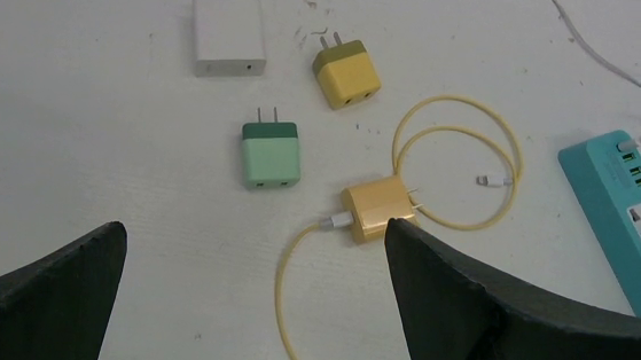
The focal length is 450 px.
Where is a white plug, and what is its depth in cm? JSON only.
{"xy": [229, 31], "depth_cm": 34.7}
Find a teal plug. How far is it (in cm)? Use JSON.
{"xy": [270, 143], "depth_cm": 32.2}
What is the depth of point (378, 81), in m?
0.36
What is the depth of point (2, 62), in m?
0.34
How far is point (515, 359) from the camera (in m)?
0.07
